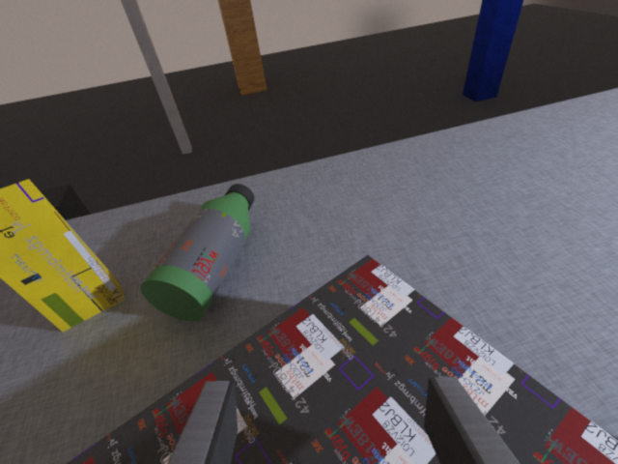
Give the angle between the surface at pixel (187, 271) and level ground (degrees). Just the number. 32
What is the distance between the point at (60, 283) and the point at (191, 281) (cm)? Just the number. 11
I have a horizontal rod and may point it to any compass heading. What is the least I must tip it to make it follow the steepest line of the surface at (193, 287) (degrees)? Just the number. 55
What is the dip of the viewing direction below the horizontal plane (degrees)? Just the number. 42
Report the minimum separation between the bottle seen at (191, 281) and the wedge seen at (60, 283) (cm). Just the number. 4
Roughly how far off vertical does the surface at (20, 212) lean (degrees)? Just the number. 0
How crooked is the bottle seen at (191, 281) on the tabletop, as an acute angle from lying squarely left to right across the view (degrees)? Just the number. 76
